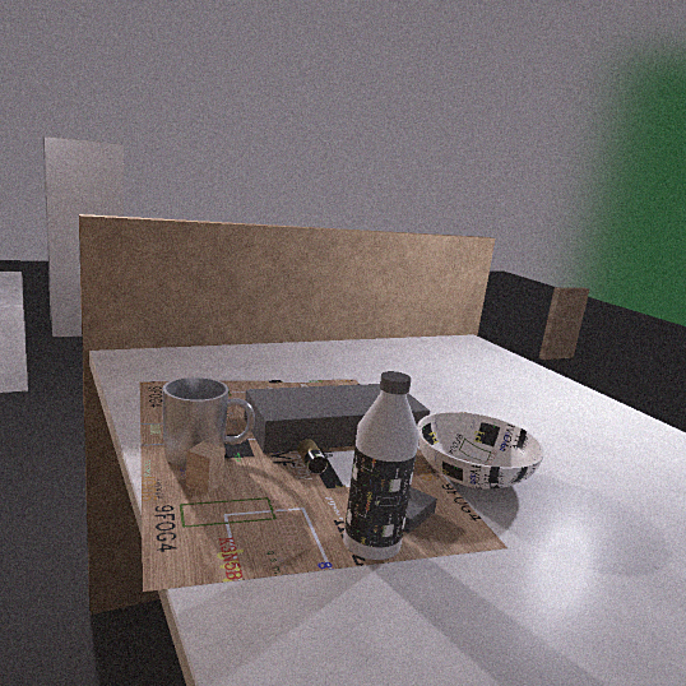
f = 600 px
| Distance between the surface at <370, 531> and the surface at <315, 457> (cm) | 17.3 |
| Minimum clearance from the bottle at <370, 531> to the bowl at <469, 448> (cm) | 10.9 |
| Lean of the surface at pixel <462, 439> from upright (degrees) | 46 |
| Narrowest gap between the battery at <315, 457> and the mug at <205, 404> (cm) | 6.5 |
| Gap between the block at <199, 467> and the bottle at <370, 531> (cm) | 16.8 |
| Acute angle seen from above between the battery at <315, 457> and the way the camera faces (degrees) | 23 |
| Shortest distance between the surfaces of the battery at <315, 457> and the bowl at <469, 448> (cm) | 12.3 |
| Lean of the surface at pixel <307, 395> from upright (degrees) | 90 |
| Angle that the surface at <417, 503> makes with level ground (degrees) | 0 |
